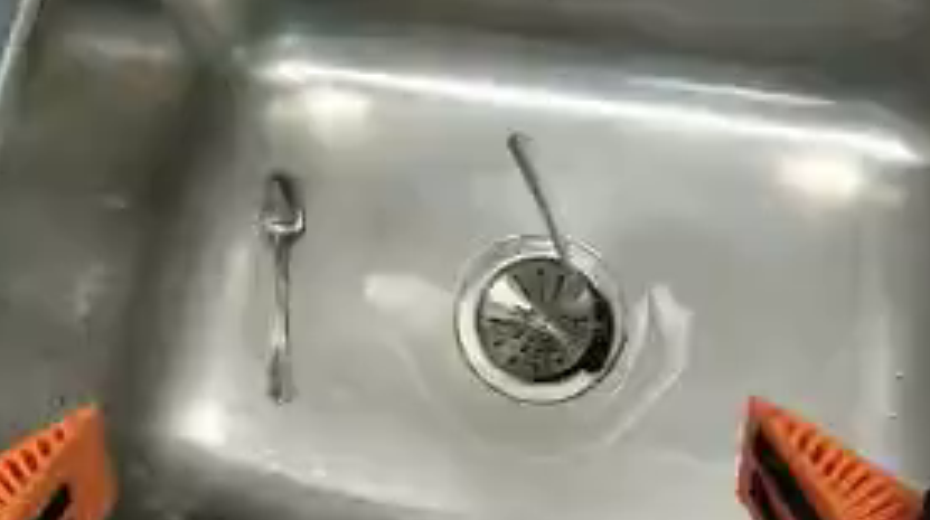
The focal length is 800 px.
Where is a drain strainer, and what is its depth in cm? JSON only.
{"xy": [538, 317], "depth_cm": 53.9}
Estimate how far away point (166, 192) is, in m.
0.521
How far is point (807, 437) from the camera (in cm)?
15.6
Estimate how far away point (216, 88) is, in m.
0.553
